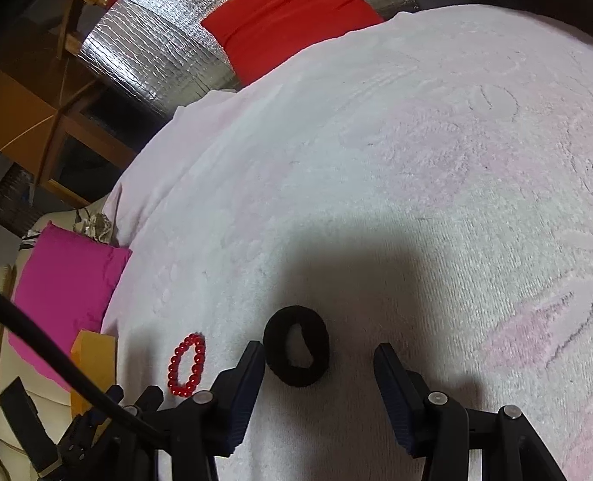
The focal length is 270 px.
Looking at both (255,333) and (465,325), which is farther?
(255,333)

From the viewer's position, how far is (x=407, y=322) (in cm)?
11.5

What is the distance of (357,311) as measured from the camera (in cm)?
13.4

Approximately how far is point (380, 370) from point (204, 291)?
188 mm

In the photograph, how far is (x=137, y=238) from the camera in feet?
1.709

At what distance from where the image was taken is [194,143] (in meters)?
0.477

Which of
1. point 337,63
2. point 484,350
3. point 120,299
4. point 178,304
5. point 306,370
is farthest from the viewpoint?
point 120,299

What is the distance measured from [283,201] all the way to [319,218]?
0.155 ft

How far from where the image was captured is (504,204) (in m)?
0.111

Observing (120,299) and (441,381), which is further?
(120,299)

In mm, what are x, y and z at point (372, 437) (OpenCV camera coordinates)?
(35, 93, 95)

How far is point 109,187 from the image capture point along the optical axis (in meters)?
0.847

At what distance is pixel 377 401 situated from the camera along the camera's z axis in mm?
104

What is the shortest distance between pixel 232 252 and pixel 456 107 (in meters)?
0.227

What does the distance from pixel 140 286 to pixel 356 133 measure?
0.361m

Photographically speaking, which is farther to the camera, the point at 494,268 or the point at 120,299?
the point at 120,299

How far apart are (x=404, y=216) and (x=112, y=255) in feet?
1.980

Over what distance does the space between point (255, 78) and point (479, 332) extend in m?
0.692

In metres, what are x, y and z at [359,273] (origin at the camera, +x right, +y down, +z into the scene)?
(0.035, 0.018, 0.145)

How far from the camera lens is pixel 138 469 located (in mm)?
41

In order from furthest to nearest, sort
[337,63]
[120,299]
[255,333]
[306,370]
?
[120,299], [337,63], [255,333], [306,370]

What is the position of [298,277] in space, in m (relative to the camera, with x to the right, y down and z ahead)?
(0.001, 0.024, 0.171)

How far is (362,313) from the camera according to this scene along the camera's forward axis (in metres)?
0.132
